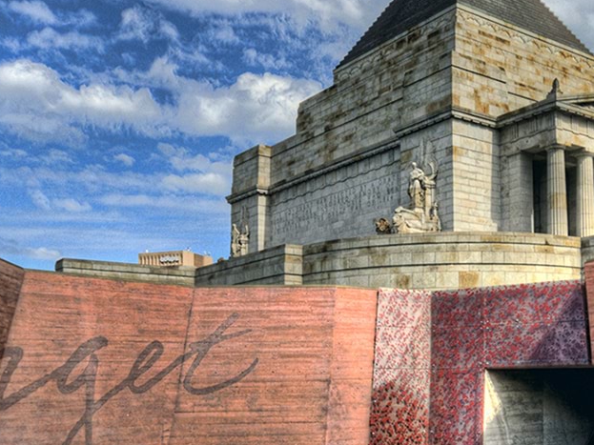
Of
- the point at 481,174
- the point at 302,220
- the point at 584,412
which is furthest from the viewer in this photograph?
the point at 302,220

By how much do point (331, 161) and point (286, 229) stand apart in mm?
5753

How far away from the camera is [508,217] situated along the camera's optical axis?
35.3 meters

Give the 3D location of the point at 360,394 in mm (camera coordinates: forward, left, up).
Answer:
(20745, -1567, -4140)

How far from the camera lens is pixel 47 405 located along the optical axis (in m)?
18.5

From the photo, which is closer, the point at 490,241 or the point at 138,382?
the point at 138,382

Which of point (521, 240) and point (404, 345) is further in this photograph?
point (521, 240)

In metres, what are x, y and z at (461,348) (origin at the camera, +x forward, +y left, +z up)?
(21.34, -4.15, -3.14)

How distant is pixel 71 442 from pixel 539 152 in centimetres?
2329

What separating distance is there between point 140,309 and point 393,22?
2714cm

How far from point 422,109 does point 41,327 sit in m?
21.9

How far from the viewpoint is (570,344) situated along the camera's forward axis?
62.1 feet

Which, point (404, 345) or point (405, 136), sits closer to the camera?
point (404, 345)

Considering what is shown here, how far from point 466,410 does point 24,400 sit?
10.1 m

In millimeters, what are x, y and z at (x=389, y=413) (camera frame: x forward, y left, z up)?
(20964, -2281, -4634)

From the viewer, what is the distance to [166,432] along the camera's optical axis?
19891 millimetres

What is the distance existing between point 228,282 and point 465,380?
531 inches

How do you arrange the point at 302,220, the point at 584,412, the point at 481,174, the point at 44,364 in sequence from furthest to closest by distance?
the point at 302,220, the point at 481,174, the point at 584,412, the point at 44,364

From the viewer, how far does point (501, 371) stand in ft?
69.0

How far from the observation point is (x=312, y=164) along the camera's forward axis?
4415 centimetres

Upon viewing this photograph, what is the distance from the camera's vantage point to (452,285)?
84.3 feet

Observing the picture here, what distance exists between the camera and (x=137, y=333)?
2002cm

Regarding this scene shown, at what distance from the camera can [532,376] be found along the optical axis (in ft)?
70.8
